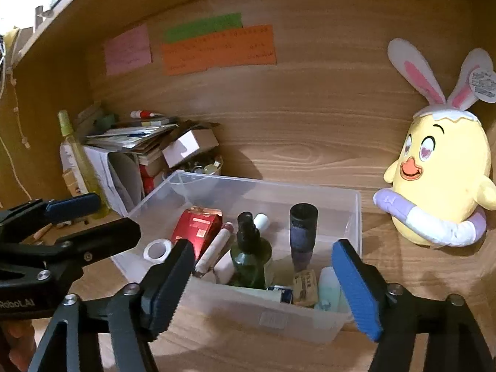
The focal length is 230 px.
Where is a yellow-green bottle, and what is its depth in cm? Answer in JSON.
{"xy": [86, 172], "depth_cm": 33.3}
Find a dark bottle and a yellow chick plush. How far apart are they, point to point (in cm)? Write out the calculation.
Dark bottle: pixel (252, 251), depth ≈ 20.6 cm
Yellow chick plush: pixel (438, 177), depth ≈ 19.2 cm
Gap in the image plane ≈ 20.9 cm
Depth gap = 20.6 - 19.2 = 1.4 cm
Total distance = √(gap in the image plane² + depth gap²) = √(20.9² + 1.4²) = 20.9 cm
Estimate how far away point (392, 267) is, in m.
0.237
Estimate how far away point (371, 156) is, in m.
0.348
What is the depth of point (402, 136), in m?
0.312
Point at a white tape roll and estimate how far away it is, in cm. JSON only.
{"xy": [157, 251], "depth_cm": 26.0}
